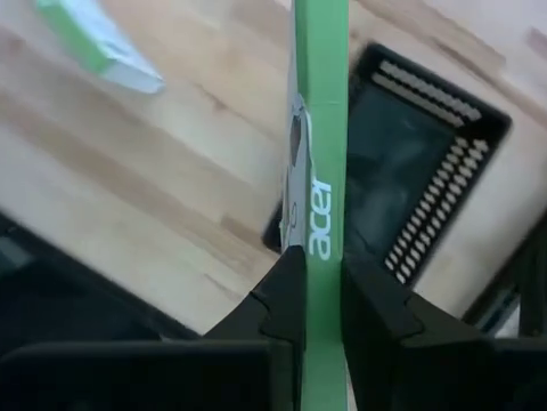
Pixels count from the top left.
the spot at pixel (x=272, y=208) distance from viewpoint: 12.4 inches.
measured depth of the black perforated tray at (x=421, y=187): 11.6 inches.
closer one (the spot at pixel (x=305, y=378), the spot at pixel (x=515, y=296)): The spot at pixel (x=305, y=378).
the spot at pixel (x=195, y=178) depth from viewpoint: 12.5 inches.
